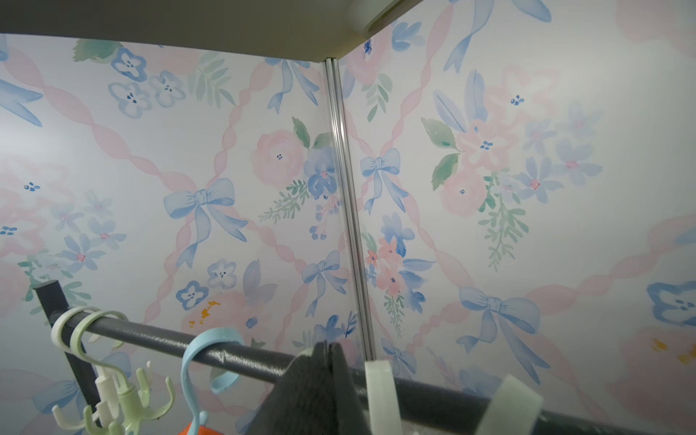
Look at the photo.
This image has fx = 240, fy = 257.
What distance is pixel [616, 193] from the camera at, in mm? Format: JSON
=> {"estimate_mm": 324}
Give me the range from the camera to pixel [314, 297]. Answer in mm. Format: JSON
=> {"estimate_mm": 748}
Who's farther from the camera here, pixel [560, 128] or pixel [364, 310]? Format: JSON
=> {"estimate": "pixel [364, 310]"}
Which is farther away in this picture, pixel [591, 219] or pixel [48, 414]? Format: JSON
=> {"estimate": "pixel [48, 414]"}
